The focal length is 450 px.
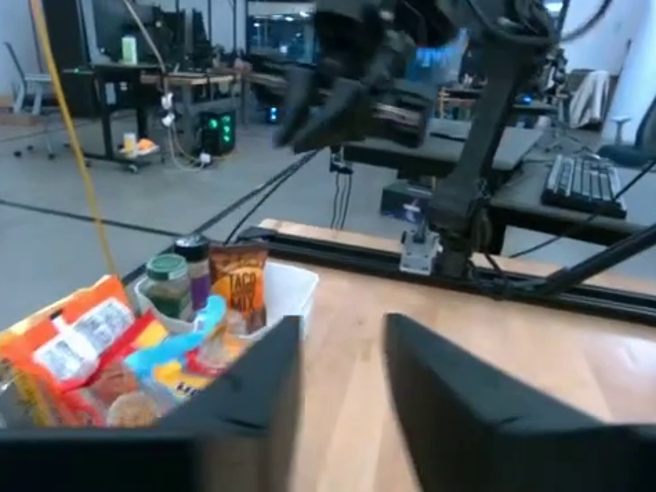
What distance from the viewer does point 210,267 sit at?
52.0 centimetres

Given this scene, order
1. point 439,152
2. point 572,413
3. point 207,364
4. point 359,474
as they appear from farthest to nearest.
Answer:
point 439,152, point 359,474, point 207,364, point 572,413

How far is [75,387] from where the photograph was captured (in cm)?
32.3

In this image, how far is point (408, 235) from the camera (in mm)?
883

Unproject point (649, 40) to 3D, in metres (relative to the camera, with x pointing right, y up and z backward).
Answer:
(2.952, 1.888, -4.304)

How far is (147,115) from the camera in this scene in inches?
170.94

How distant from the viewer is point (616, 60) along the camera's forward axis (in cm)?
460.2

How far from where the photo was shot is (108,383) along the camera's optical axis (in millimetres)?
339

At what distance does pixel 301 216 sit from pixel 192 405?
3322 mm

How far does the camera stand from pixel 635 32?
4402 millimetres

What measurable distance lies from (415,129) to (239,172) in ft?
13.38

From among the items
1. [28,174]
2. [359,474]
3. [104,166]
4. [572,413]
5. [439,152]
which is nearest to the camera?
[572,413]

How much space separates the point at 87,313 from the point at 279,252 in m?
0.43

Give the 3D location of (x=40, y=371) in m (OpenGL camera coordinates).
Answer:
(-0.214, -0.093, -0.316)

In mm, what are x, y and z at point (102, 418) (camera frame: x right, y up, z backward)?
(-169, -129, -323)

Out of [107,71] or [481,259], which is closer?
[481,259]

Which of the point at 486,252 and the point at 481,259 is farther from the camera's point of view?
the point at 481,259

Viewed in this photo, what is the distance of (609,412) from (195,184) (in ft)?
12.35

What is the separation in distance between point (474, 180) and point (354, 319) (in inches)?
10.72

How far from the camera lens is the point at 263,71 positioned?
15.71 inches

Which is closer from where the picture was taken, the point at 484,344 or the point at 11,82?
the point at 484,344

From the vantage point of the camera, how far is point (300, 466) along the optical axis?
396 mm

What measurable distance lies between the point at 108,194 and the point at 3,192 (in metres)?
0.80
